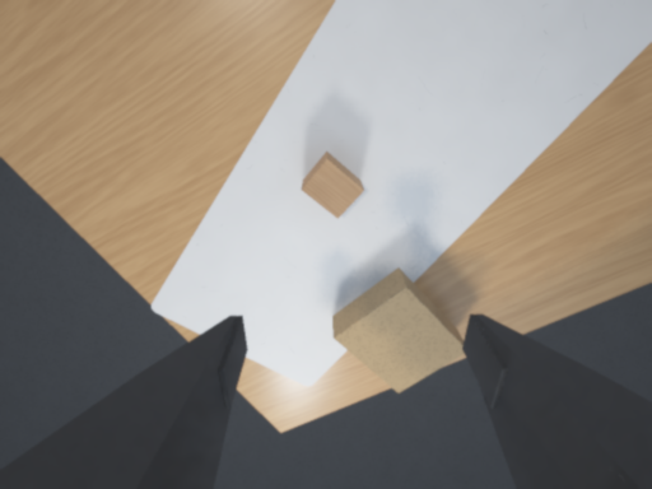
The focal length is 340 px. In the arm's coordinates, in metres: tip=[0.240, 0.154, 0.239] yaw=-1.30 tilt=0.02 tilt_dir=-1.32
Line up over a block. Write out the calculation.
Block: pixel (333, 185)
Going straight down, the gripper lands at: (335, 184)
Gap right in the image: about -0.002 m
Gap up in the image: about 0.000 m
Image right, in the arm's axes = (cos(yaw), sin(yaw)) = (cos(-1.30), sin(-1.30)) = (0.267, -0.964)
Image up, in the arm's axes = (-sin(yaw), cos(yaw)) = (0.964, 0.267)
Move = gap right * image right + gap up * image up = -0.002 * (0.267, -0.964) + 0.000 * (0.964, 0.267) = (-0.001, 0.002) m
Goal = tip + move = (0.240, 0.154) + (-0.001, 0.002) = (0.239, 0.156) m
Length of the move = sqrt((-0.001)^2 + 0.002^2) = 0.002 m
Lined up already (within 0.02 m)? 0.002 < 0.02, so yes
